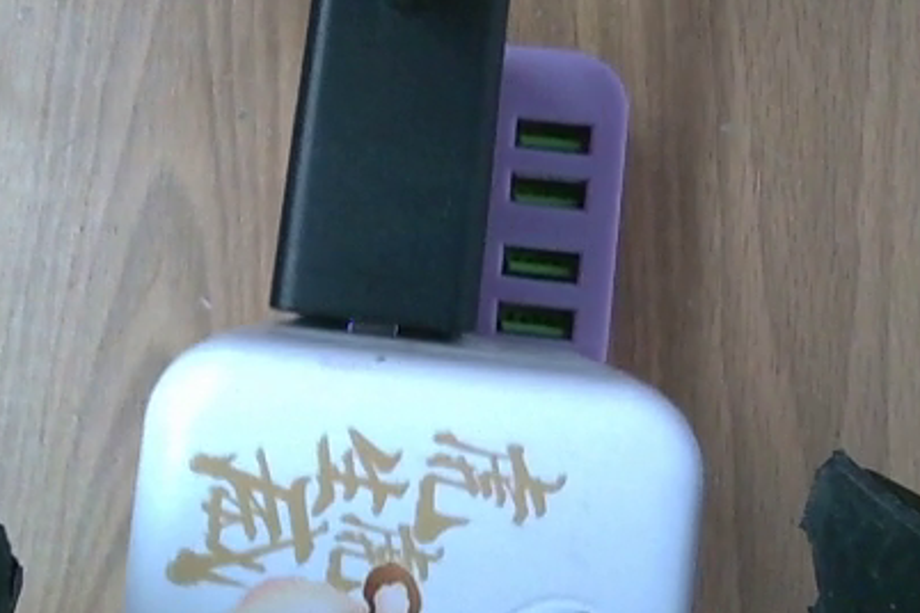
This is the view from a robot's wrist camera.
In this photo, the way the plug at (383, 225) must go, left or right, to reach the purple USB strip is right.
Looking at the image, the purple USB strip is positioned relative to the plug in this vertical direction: up.
